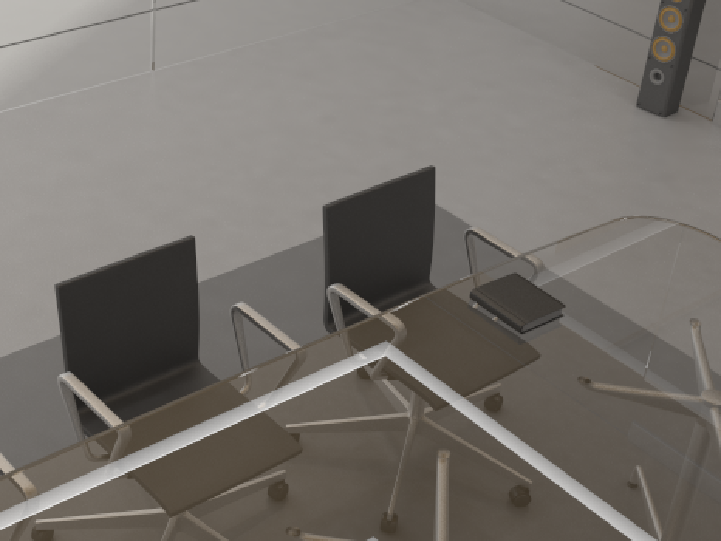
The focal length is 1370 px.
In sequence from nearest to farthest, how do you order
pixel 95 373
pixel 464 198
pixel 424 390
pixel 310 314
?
pixel 424 390, pixel 95 373, pixel 310 314, pixel 464 198

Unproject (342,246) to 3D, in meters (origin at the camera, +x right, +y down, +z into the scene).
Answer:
(-0.05, -0.07, 3.85)

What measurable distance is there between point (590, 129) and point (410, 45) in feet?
3.49

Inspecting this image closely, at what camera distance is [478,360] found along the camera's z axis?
3.38 meters

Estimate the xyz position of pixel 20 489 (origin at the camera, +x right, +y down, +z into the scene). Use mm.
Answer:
(-708, 458, 2826)

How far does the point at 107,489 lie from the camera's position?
9.37 ft

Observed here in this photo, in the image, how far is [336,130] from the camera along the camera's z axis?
19.3 ft

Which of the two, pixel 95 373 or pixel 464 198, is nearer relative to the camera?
pixel 95 373

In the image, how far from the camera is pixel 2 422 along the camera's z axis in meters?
4.07

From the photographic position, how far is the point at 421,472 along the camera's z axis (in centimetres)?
302

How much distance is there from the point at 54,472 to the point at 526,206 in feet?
9.85

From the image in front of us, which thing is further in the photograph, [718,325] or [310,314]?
[310,314]

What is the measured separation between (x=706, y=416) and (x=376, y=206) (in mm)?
1092

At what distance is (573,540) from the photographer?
2.90 meters

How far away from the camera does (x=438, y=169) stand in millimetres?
5683

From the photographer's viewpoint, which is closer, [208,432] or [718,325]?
[208,432]

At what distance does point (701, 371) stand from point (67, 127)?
3141 mm

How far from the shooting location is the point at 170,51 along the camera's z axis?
6215 millimetres

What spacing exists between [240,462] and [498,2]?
4521 mm

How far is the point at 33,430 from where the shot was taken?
4.05m

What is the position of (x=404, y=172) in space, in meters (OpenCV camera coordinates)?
(0.18, -0.40, 5.63)

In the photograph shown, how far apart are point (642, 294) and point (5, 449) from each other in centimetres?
186

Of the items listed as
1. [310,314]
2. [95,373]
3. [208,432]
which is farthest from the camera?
[310,314]
